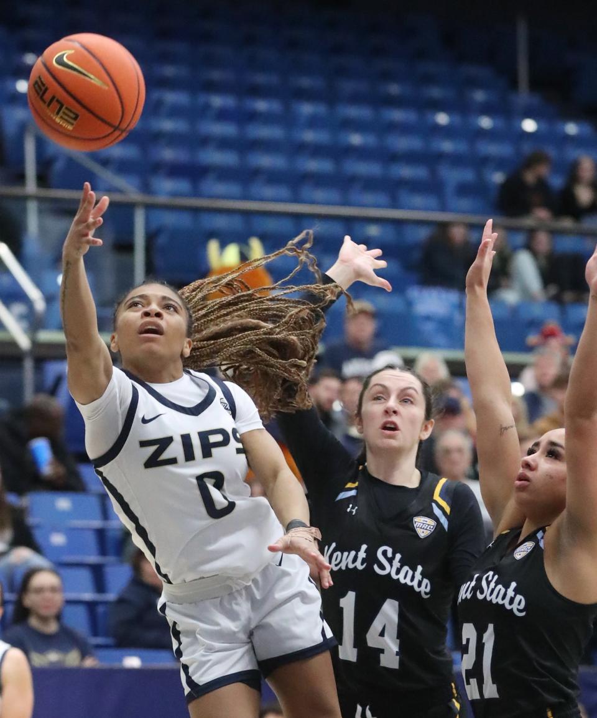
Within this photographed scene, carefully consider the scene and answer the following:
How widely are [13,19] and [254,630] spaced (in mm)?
16865

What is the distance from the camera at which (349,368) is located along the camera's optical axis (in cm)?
1299

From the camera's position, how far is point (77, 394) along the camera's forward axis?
5.71m

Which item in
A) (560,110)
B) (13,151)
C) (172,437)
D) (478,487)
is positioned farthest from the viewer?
(560,110)

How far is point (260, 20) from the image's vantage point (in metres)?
24.4

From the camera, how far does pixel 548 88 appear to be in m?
26.5

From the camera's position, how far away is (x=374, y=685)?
21.9 ft

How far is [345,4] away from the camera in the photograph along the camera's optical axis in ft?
85.0

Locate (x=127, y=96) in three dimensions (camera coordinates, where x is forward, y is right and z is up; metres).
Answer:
(7.17, -0.57, 0.88)

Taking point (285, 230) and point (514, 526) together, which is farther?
point (285, 230)

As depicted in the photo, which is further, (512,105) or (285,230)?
(512,105)

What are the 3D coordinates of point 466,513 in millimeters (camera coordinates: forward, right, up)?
(6925, 544, -501)

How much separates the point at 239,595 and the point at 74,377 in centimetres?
81

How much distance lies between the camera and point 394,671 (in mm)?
6649

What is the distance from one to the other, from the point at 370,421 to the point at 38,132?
9.97 metres

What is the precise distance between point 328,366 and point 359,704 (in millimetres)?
6476

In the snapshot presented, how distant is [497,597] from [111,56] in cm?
247

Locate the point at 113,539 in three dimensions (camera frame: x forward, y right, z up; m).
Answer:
(12.41, -1.07, -1.05)

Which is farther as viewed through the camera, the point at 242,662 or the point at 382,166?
the point at 382,166

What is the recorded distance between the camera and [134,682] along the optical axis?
30.0 ft

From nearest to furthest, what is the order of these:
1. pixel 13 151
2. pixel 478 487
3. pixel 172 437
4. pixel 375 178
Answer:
pixel 172 437 → pixel 478 487 → pixel 13 151 → pixel 375 178

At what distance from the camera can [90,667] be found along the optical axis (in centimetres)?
911

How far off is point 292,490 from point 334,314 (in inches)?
301
